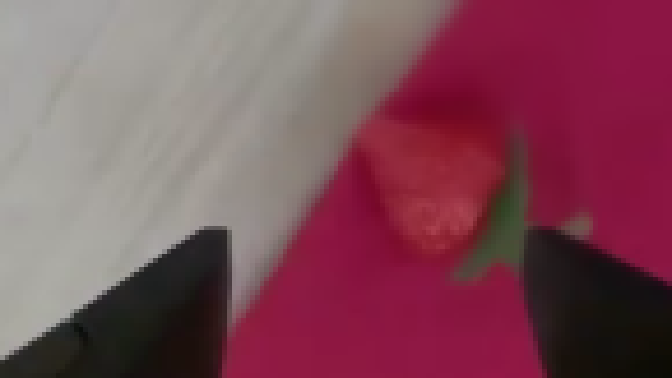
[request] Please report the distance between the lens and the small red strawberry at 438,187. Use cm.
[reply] 16.4 cm
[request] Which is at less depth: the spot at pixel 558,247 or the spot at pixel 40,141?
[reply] the spot at pixel 558,247
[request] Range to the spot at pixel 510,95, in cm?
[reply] 17.6 cm
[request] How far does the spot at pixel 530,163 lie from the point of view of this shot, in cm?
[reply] 18.1 cm
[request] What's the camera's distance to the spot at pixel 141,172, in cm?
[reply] 17.7 cm
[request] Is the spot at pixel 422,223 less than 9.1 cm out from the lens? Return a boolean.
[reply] false
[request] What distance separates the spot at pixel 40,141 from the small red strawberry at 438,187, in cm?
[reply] 9.7 cm
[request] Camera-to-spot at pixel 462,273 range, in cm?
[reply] 18.1 cm
